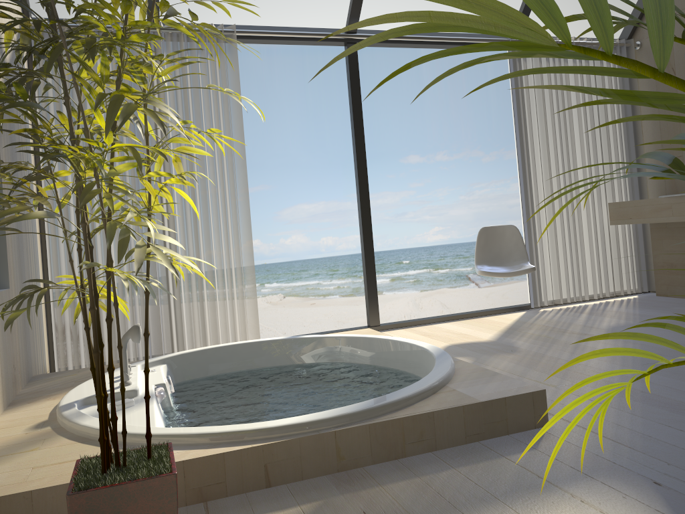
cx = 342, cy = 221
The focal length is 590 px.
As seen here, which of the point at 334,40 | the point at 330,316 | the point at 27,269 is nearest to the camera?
the point at 27,269

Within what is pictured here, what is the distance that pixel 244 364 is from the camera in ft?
10.5

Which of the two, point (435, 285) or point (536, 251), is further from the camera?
point (435, 285)

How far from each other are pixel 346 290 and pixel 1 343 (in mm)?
12437

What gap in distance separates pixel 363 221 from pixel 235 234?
92 cm

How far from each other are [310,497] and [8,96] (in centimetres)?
123

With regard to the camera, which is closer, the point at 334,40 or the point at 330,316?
the point at 334,40

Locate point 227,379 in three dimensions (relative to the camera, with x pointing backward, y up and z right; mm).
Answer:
(-2994, -800, -584)

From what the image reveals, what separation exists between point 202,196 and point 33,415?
5.83ft

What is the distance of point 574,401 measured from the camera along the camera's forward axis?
2.05 ft

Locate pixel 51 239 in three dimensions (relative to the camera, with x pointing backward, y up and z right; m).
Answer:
(-3.44, -0.11, -1.69)

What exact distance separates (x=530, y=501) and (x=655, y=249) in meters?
3.84

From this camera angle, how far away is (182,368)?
3057 millimetres

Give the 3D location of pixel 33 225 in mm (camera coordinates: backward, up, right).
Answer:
(-3299, -25, -1720)

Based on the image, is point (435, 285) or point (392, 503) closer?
point (392, 503)

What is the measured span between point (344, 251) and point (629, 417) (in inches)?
499

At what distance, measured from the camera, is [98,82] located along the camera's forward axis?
41.9 inches

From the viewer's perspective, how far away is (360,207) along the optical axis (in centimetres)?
418

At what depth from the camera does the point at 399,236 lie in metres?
14.8

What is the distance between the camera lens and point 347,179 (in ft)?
48.3

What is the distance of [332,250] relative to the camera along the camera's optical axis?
48.0 feet

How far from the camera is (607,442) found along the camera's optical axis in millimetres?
1833

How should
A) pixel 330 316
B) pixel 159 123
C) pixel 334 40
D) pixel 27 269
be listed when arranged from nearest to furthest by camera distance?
pixel 159 123
pixel 27 269
pixel 334 40
pixel 330 316
